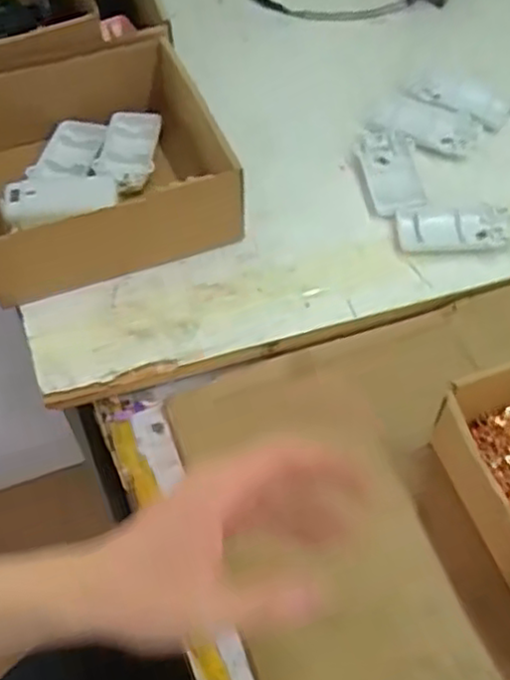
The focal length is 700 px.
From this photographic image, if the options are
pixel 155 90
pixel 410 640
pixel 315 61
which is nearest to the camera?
pixel 410 640

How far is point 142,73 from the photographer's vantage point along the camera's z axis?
2.153 ft

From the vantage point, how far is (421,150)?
65.6cm

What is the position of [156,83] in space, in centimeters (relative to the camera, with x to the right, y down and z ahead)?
(-8.8, -22.4, 66.3)

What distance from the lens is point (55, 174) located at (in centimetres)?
61.4

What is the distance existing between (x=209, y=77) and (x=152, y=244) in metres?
0.29

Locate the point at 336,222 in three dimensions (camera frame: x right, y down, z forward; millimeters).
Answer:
(68, -95, 609)

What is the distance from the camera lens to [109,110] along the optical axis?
26.37 inches

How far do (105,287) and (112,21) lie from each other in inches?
13.18

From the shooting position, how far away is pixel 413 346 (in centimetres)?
54.6

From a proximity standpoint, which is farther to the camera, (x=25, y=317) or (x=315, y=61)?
(x=315, y=61)

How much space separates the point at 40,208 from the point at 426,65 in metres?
0.40

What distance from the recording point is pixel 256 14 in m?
0.79

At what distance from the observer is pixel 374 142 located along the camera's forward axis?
659mm

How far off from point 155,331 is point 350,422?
0.538 ft

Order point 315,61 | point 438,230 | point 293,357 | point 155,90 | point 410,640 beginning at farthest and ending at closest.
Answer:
point 315,61
point 155,90
point 438,230
point 293,357
point 410,640

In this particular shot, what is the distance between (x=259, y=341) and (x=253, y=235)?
0.352ft

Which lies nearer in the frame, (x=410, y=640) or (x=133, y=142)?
(x=410, y=640)

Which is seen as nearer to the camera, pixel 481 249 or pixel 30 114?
pixel 481 249

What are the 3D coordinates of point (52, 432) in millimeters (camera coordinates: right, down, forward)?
(-243, 112, 821)

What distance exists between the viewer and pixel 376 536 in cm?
44.2

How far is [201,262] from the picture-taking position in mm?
585

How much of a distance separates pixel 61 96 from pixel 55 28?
2.09 inches
